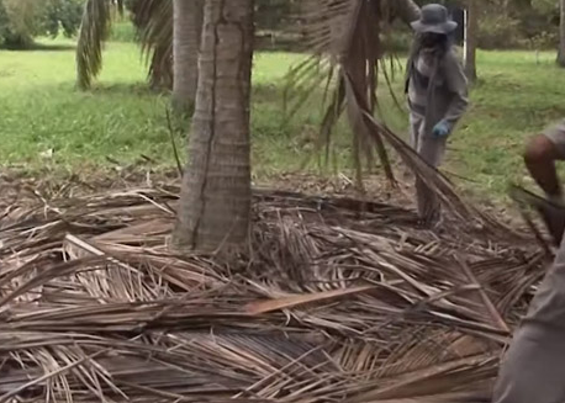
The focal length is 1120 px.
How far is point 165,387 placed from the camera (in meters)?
4.27

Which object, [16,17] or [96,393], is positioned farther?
[16,17]

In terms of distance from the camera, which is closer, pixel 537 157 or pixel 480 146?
pixel 537 157

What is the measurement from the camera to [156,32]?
14.5 meters

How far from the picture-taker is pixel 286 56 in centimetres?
552

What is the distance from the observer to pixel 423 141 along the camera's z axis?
23.6 feet

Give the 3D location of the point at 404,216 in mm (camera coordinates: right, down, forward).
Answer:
(685, 83, 6283)

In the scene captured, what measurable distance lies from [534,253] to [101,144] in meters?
6.12

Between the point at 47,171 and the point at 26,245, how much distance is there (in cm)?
354

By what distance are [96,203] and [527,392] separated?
302cm

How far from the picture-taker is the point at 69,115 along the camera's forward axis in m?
12.9

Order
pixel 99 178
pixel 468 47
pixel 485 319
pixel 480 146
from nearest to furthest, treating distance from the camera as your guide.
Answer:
pixel 485 319 < pixel 99 178 < pixel 480 146 < pixel 468 47

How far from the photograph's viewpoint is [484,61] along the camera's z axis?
91.9ft

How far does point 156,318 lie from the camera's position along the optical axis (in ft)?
15.0

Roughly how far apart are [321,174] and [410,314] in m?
3.64

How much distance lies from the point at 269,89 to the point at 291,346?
7.05 meters

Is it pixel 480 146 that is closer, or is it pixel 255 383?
pixel 255 383

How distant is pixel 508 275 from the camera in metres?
5.19

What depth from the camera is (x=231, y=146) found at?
5288mm

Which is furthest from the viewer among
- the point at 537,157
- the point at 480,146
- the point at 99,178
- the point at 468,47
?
the point at 468,47

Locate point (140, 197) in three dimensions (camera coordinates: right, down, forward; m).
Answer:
(-0.78, -0.02, 6.21)

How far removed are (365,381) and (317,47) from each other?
180cm

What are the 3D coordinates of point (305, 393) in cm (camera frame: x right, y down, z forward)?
(9, 72, 420)
